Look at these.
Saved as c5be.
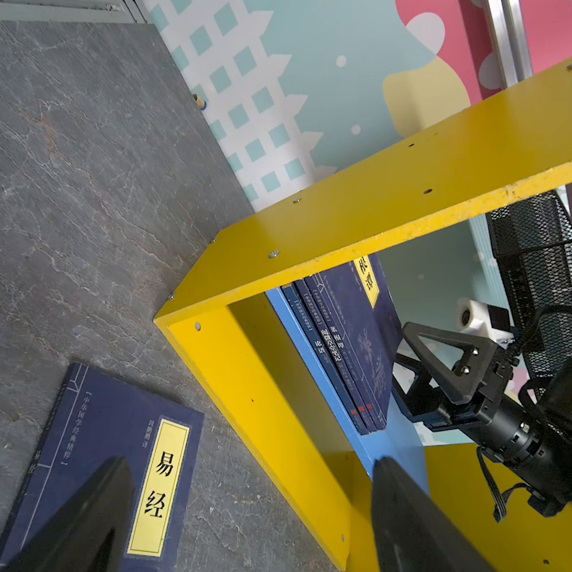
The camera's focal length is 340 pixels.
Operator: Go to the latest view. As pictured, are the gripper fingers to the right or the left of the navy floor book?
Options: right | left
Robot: right
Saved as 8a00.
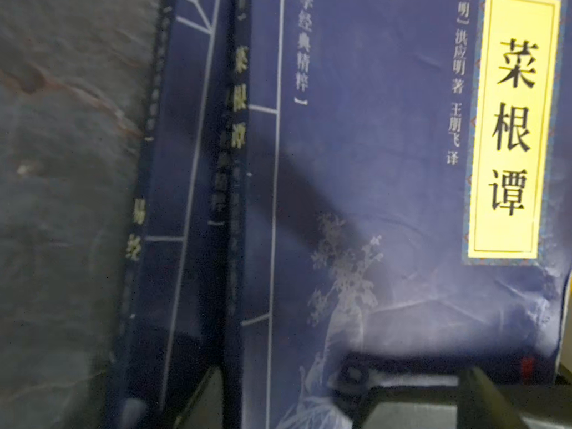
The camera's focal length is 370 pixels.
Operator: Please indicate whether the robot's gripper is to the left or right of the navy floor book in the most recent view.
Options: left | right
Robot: left
